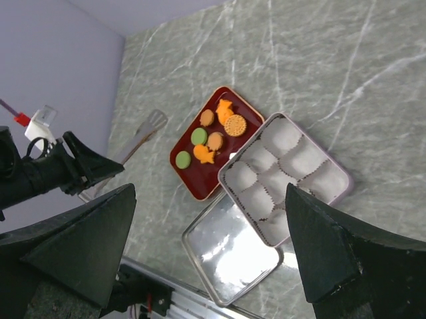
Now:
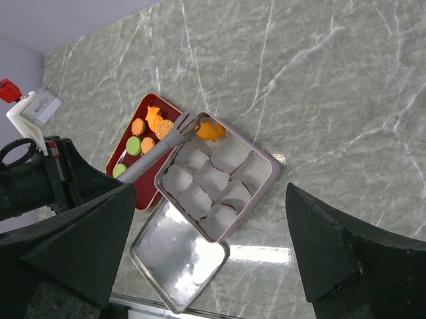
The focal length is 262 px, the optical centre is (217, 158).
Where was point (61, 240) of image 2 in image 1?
on the gripper
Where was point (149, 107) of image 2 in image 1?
[221, 100]
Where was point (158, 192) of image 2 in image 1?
[219, 185]
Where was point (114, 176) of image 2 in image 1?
[177, 162]
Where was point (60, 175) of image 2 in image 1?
moved
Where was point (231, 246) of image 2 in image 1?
[287, 253]
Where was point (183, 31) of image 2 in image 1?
[266, 26]
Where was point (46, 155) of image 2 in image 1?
moved
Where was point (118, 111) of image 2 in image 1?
[188, 100]
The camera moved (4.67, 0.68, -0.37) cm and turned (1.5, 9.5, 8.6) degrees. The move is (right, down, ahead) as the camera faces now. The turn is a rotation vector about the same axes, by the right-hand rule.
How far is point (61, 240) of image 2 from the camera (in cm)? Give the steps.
In image 1: it moves with the camera, so can't triangulate
Estimated depth ≈ 8.1 cm
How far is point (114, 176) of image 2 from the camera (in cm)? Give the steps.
In image 1: (177, 162)
Lens distortion: small
Corrected for the turn = (177, 162) rotated by (-1.5, -9.5, -8.6) degrees = (133, 179)
Shift in x = 133 − 114 = 19 px
Pixels from centre = 133 − 217 = -84 px
Depth = (focal length × move right − pixels from centre × move ahead) ÷ shift = (262 × 4.67 − (-84) × (-0.37)) ÷ 19 = (1223.54 − 31.08) ÷ 19 = 1192.46 ÷ 19 = 62.8 cm
